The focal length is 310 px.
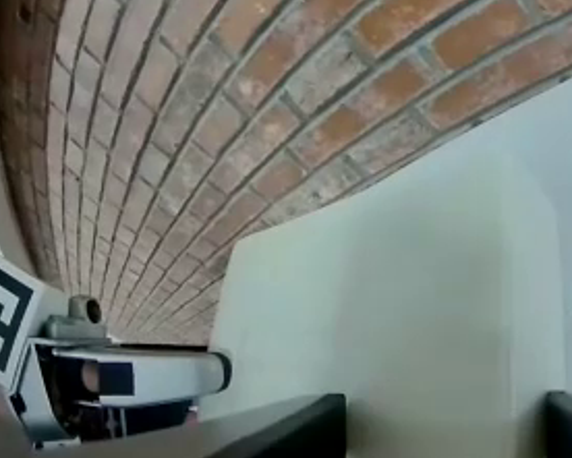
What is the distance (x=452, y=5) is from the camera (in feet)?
0.81

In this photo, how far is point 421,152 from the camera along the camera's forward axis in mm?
391

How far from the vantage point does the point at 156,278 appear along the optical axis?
1095 millimetres

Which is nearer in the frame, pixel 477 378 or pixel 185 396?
pixel 477 378

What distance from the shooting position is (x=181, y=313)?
4.320 feet

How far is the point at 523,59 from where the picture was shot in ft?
0.80

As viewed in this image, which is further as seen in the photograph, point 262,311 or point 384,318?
point 262,311

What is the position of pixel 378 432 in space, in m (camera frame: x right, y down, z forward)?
(0.023, 0.061, 0.082)

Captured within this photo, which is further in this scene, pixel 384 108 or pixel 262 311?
pixel 384 108

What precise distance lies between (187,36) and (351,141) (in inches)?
10.07

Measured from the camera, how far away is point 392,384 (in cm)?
8.2

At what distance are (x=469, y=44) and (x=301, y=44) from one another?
0.19m

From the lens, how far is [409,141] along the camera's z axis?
0.39m

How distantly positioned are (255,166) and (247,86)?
0.14 meters

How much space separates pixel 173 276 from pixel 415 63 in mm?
921

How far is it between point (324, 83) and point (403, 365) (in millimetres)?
369

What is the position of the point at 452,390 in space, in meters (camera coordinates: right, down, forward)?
(0.039, 0.042, 0.066)

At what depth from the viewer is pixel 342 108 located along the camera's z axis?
0.39 m

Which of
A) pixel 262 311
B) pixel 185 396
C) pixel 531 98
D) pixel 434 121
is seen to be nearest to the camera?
pixel 262 311

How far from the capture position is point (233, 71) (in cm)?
41.8

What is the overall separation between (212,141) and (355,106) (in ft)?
0.81

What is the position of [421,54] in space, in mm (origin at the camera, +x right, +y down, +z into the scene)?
(130, -195, 299)

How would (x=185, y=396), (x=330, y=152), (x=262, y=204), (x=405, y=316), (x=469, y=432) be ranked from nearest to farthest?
(x=469, y=432)
(x=405, y=316)
(x=185, y=396)
(x=330, y=152)
(x=262, y=204)
